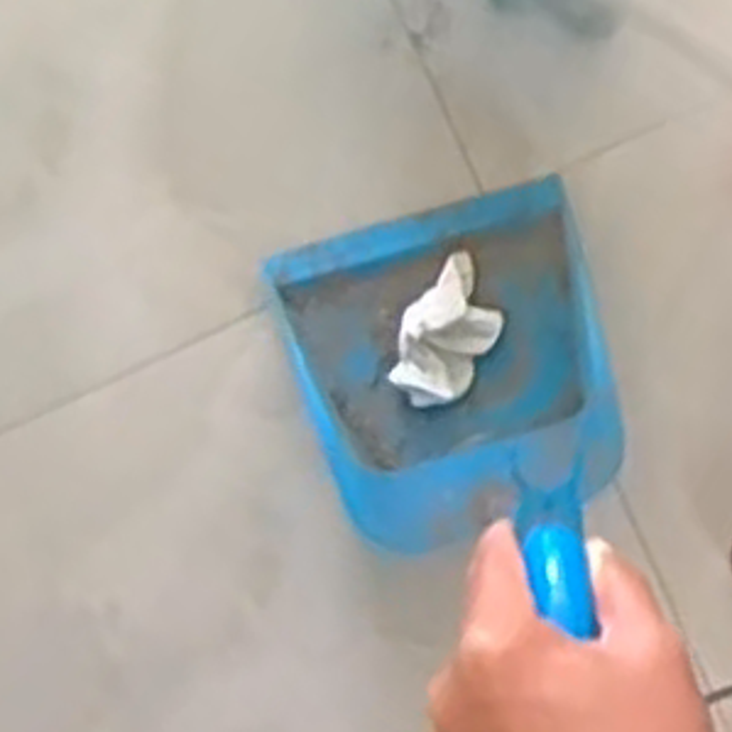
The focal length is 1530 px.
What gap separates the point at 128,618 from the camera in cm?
122.1

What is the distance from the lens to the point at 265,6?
3.937ft

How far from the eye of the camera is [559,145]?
121.5cm

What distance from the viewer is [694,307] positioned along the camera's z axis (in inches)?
47.79

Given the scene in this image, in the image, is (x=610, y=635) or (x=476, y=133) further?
(x=476, y=133)

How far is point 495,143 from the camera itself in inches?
47.73

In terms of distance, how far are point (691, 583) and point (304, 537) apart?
305 millimetres

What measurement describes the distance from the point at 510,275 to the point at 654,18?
0.783 ft

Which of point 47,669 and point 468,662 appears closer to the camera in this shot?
point 468,662

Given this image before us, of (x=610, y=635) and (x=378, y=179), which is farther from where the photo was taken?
(x=378, y=179)

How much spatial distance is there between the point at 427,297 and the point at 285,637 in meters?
0.29

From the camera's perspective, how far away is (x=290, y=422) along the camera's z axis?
3.979 ft

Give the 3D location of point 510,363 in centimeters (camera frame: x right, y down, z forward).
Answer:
(11.1, -0.2, 116.7)

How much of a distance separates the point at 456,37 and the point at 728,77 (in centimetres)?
21.9

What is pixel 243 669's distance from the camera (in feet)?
4.00

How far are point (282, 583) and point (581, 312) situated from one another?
317mm

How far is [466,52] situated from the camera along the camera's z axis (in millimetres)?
1209

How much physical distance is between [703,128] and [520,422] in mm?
287

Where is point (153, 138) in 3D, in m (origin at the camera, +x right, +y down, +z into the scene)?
(-0.166, -0.179, 1.210)

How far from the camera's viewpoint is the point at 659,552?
1.20m

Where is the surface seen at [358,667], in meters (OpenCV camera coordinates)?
(-0.005, 0.236, 1.209)
